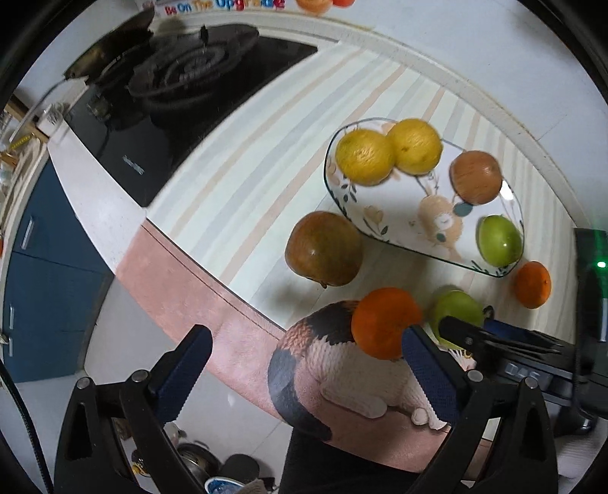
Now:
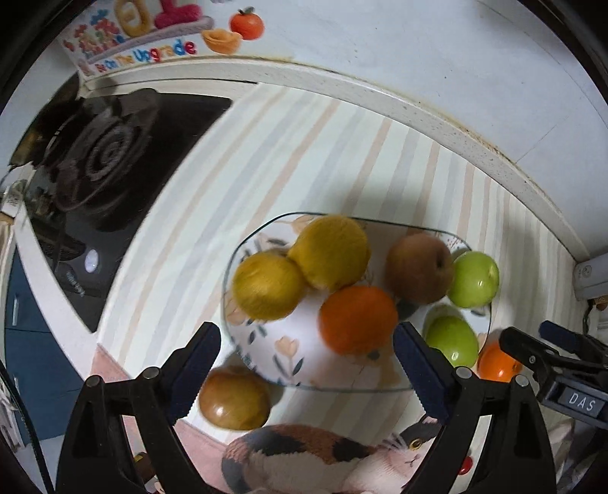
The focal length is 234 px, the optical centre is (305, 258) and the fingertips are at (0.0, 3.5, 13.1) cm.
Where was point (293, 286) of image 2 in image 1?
[388, 159]
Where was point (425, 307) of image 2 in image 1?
[478, 208]
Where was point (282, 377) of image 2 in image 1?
[374, 234]
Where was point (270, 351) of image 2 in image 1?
[360, 214]
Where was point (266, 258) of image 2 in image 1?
[370, 131]
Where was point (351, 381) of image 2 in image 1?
[428, 250]
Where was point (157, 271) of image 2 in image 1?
[246, 147]
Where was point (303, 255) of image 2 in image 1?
[400, 135]
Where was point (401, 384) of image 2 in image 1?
[465, 263]
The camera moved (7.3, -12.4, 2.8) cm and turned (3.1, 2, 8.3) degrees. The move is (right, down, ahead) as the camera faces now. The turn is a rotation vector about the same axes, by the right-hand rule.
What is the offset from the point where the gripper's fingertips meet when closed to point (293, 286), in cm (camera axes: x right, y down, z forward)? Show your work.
In image 1: (388, 159)
Lens distortion: too large to triangulate
Depth by eye ≈ 17.6 cm
Right of the camera = (x - centre x) * depth / focal length = (293 - 305) * 17.6 / 234 = -0.9 cm
Down from the camera = (y - centre y) * depth / focal length = (286 - 258) * 17.6 / 234 = 2.1 cm
Offset = (right, down, depth) - fingertips = (-0.9, 2.1, 17.6) - (0.0, 3.5, 13.1) = (-0.9, -1.4, 4.5) cm
Would the fingertips close on that exact spot? no
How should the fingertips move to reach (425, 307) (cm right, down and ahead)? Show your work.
In image 1: (478, 208)
Lens distortion: too large to triangulate
Depth by eye ≈ 21.7 cm
Right of the camera ≈ 12.4 cm
Down from the camera ≈ 5.1 cm
Offset = (right, down, depth) - fingertips = (12.4, 5.1, 21.7) - (0.0, 3.5, 13.1) = (12.4, 1.6, 8.6) cm
Would the fingertips close on that exact spot? no
